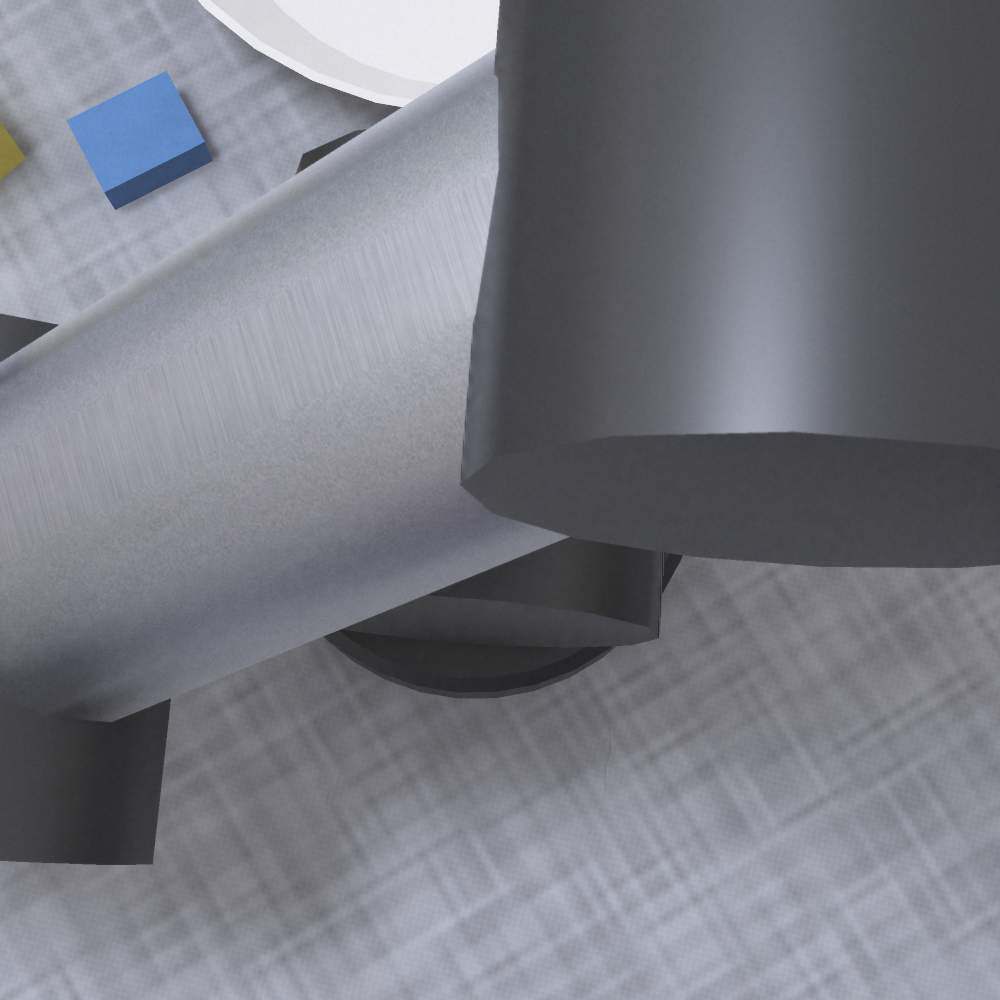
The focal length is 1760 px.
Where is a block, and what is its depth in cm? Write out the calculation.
Pixel: (140, 140)
Endpoints: (90, 165), (190, 115)
Size in the image = sqrt((190 - 90)^2 + (165 - 115)^2) = 112 px
Actual size ≈ 3.6 cm
Distance from the camera = focal length * actual size / size in the image = 1760 * 3.6 / 112 = 56.6 cm
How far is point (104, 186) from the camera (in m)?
0.567
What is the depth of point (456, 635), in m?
0.480
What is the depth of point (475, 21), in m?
0.591
